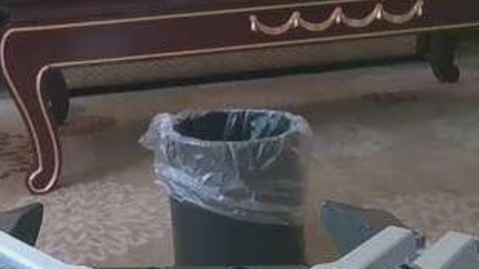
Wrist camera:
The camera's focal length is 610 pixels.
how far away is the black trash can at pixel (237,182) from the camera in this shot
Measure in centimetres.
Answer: Roughly 85.1 centimeters from the viewpoint.
